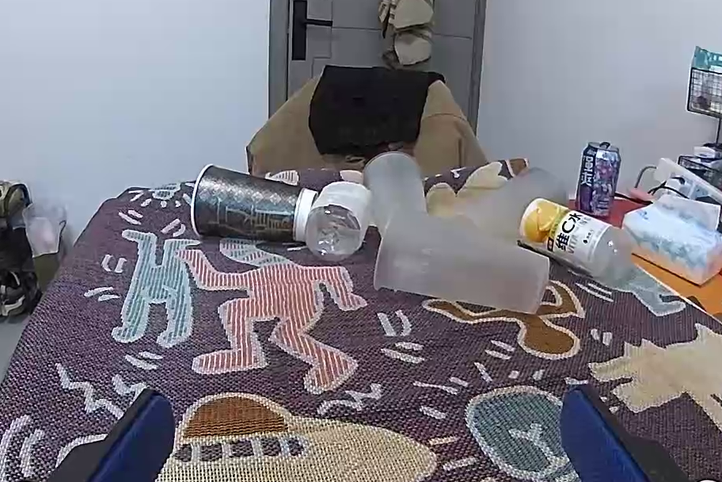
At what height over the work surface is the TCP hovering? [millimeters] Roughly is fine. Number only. 144
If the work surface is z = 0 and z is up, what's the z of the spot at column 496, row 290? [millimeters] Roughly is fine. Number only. 22
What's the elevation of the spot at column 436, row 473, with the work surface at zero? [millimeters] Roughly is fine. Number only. 0
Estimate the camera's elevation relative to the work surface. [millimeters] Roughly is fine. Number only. 232
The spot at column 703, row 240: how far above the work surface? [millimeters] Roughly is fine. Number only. 50
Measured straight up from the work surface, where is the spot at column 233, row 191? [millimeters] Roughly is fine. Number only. 61
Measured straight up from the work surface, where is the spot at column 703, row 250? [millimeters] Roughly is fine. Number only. 43
